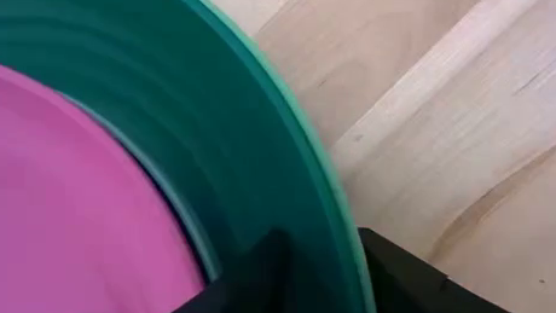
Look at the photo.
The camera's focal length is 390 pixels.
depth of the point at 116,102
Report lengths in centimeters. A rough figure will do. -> Somewhere near 12 cm.
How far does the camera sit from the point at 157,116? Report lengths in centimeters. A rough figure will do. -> Approximately 12 cm.
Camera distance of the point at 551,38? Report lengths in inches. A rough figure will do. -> Its depth is about 4 in.
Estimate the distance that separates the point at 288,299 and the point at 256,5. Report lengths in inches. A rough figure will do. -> It comes to 4 in.
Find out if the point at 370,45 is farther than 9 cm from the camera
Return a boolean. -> true
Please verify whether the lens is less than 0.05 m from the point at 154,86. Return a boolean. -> false
